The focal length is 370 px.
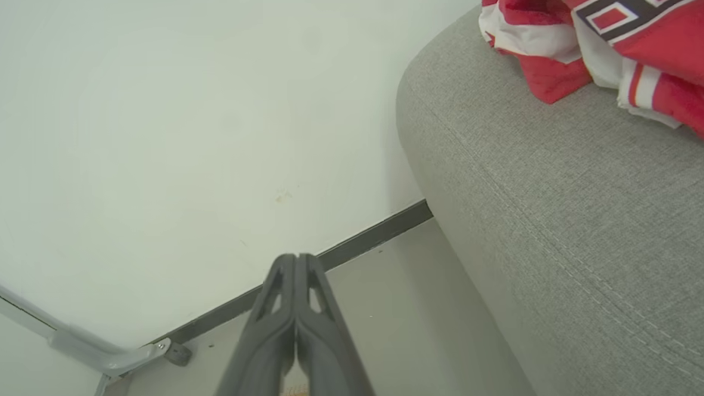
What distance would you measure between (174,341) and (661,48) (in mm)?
984

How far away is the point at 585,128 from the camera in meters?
0.246

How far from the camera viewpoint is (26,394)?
0.628 meters

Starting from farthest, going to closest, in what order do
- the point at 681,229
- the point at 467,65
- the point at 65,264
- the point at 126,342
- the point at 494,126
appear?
the point at 126,342 → the point at 65,264 → the point at 467,65 → the point at 494,126 → the point at 681,229

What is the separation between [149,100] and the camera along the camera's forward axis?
1.835ft

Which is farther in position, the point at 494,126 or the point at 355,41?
the point at 355,41

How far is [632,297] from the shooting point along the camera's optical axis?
177mm

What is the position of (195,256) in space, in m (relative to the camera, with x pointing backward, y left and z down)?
(-0.727, 0.326, 0.118)

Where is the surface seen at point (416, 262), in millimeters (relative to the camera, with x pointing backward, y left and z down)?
(-704, -122, 122)

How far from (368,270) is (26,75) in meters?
0.653

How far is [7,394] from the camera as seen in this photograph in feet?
1.974

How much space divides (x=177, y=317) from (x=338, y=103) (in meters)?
0.621

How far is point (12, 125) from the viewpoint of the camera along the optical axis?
21.19 inches

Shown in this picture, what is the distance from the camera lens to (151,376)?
819 mm

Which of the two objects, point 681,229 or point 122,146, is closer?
point 681,229

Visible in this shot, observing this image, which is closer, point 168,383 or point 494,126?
point 494,126

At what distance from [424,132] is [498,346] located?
32.3cm

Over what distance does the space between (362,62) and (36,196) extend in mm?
614

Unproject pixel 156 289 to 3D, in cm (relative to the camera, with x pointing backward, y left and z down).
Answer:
(-75.9, 43.6, 20.1)

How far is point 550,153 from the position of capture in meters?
0.253

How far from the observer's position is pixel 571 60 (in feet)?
0.868

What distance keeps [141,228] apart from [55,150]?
0.626 feet

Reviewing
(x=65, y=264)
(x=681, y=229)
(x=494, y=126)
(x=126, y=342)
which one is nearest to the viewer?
(x=681, y=229)
